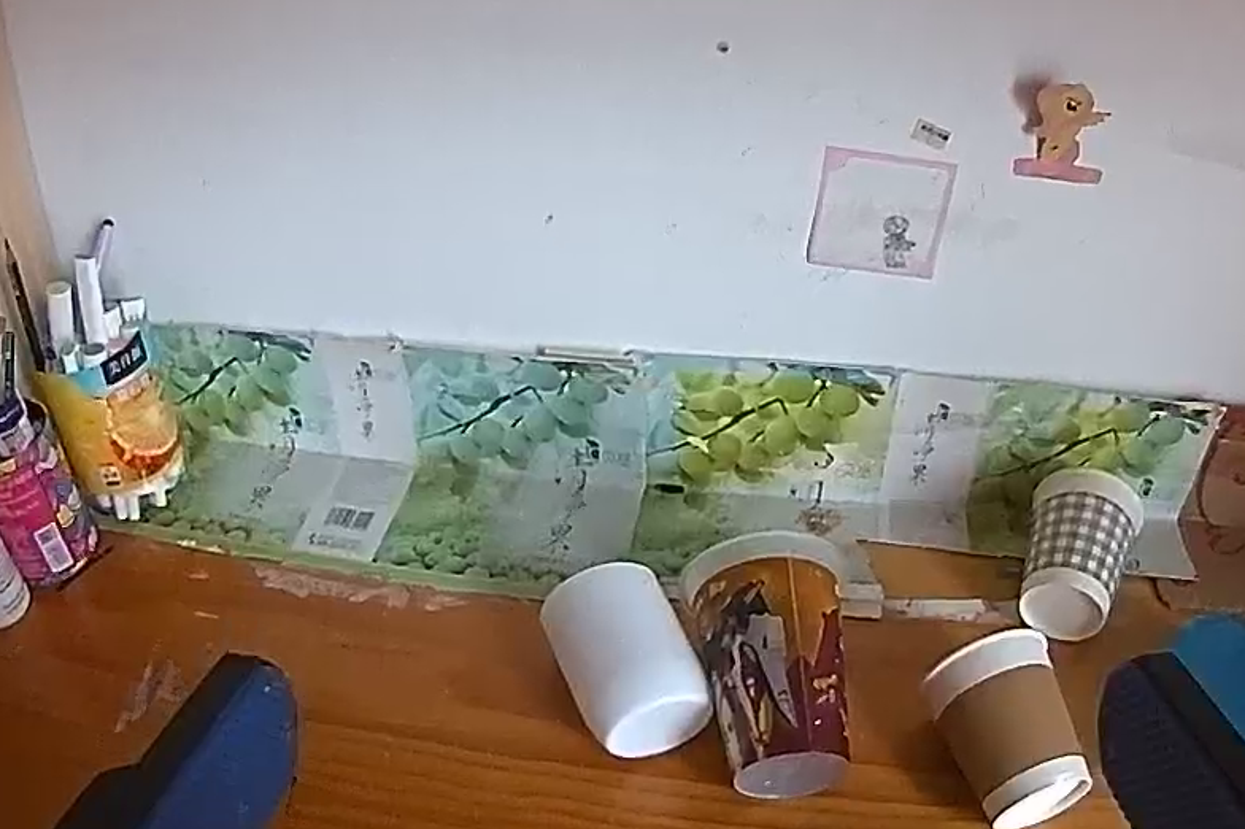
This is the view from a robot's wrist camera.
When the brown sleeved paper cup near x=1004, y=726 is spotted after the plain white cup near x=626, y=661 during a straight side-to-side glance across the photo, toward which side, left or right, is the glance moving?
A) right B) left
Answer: A
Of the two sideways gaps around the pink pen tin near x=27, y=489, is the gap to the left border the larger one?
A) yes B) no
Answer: B
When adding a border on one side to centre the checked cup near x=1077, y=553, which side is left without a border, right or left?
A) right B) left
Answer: B
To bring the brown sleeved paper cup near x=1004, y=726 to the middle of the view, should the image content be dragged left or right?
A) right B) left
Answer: B
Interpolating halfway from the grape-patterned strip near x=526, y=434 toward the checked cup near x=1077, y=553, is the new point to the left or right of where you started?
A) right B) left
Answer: A
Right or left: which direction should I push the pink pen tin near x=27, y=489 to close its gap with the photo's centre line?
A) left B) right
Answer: B
